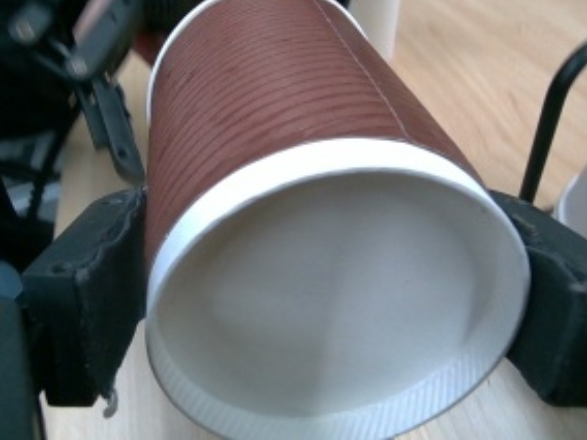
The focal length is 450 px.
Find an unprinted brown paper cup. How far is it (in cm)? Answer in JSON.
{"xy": [340, 275], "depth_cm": 7.3}
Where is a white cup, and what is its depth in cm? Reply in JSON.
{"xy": [379, 9], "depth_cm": 34.3}
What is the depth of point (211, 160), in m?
0.070
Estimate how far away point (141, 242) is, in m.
0.085
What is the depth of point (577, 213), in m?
0.180
